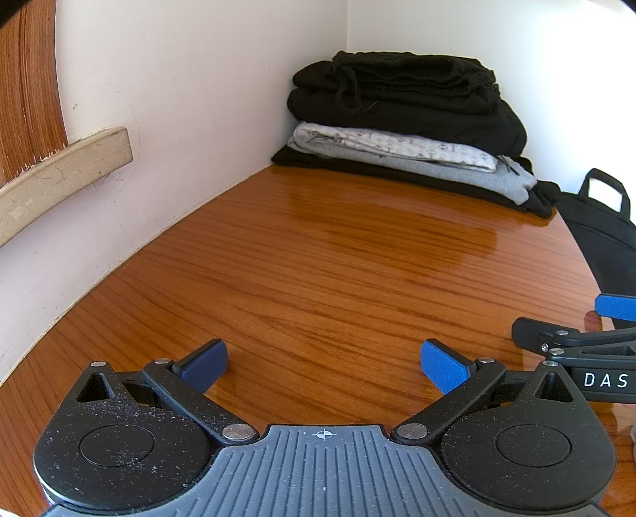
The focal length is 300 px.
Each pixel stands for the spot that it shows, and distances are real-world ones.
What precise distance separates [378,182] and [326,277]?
19.6 centimetres

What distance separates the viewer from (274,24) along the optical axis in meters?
0.307

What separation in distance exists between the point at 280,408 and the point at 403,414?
0.060 metres

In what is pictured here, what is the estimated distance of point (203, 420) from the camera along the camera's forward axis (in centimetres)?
6.2

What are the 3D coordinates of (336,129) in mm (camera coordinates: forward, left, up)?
(375, -15, 186)

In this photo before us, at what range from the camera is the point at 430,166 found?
1.112 feet

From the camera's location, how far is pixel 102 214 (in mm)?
189

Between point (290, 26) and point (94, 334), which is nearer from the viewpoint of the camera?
point (94, 334)

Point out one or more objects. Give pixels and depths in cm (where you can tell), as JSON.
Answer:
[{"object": "wooden table", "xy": [318, 259], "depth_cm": 22.7}, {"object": "pale wooden ledge", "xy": [60, 171]}]

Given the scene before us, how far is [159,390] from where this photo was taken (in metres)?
0.073

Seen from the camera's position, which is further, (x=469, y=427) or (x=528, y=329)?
(x=528, y=329)

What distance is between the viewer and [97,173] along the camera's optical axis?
145 millimetres

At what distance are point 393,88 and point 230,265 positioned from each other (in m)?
0.312

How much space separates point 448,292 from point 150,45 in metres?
0.324

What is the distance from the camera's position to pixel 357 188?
342 millimetres

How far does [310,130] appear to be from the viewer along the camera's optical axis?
38.4 centimetres

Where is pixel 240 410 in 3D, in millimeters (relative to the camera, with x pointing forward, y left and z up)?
(128, 42, -71)

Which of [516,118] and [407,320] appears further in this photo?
[516,118]
